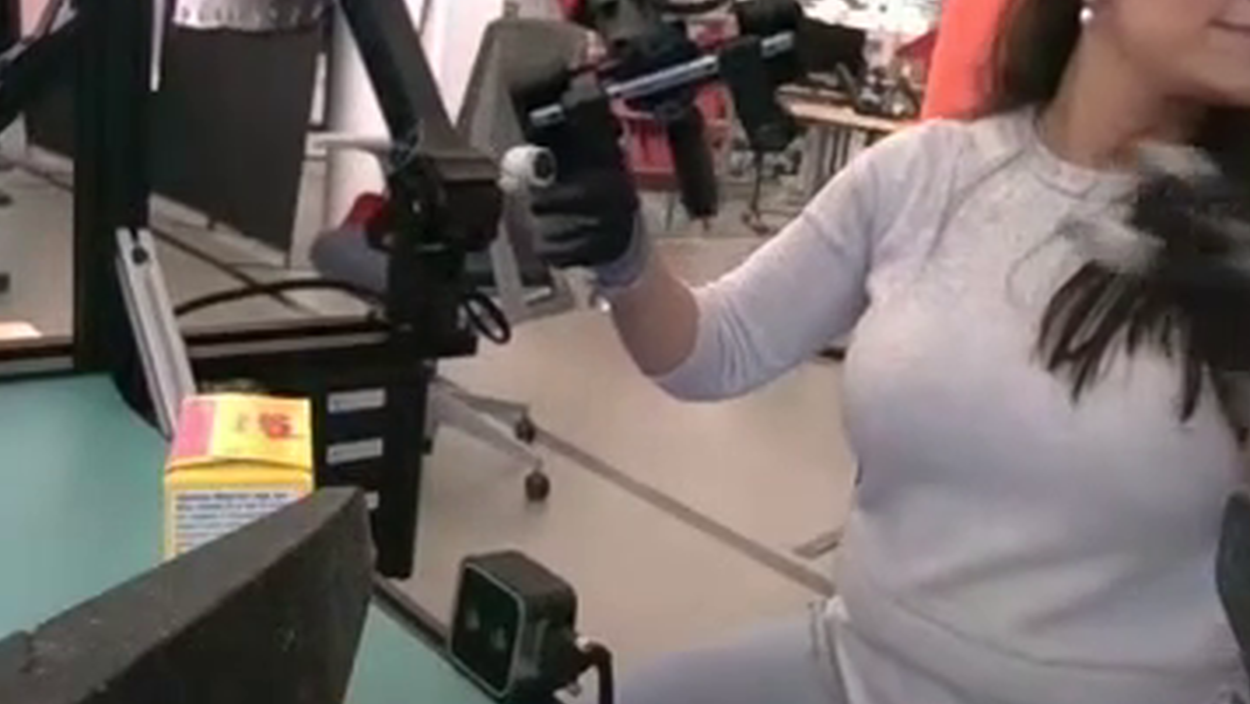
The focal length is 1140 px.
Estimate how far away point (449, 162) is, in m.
0.889
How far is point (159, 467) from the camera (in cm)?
62.5
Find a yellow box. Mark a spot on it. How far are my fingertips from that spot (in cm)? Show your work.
Where the fingertips would meet: pixel (805, 539), depth ≈ 11.0 cm
Yellow box: pixel (243, 453), depth ≈ 35.2 cm
Ahead = object depth - fingertip depth = 35.2 - 11.0 = 24.2 cm
Right of the fingertips ≈ -15.2 cm
Down from the fingertips ≈ 1.6 cm
Straight-line distance = √(ahead² + right² + down²) = √(24.2² + (-15.2)² + 1.6²) = 28.6 cm
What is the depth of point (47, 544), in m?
0.525
